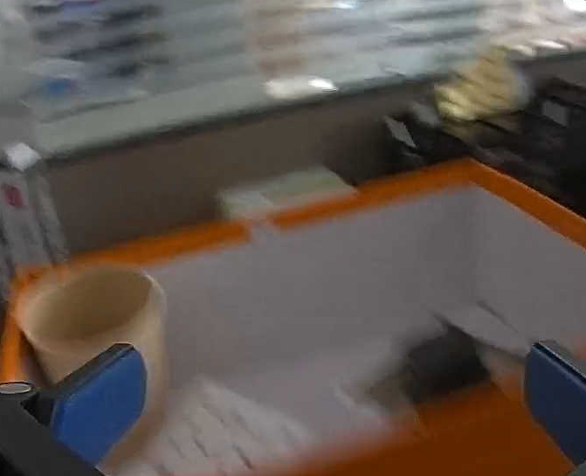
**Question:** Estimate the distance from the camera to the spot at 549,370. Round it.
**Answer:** 12 centimetres.

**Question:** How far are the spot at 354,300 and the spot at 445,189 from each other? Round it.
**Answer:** 9 centimetres.

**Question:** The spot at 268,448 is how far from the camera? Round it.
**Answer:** 29 centimetres.

